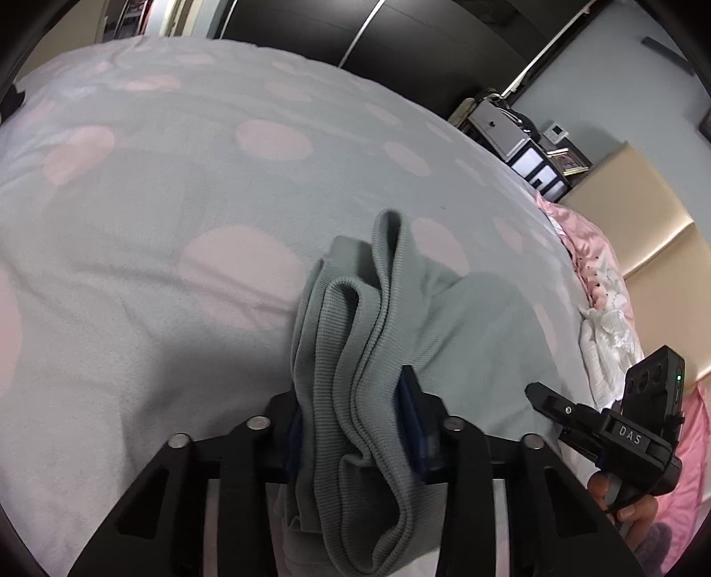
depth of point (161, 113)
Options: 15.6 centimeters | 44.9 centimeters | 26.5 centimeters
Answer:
15.6 centimeters
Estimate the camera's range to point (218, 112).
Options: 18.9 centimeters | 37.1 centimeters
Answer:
18.9 centimeters
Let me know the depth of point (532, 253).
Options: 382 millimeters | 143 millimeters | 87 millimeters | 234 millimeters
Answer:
382 millimeters
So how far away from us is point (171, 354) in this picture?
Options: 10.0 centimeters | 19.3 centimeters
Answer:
10.0 centimeters
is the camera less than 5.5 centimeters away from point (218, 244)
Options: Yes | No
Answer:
No
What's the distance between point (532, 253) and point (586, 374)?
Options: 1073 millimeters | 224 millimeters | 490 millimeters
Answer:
224 millimeters
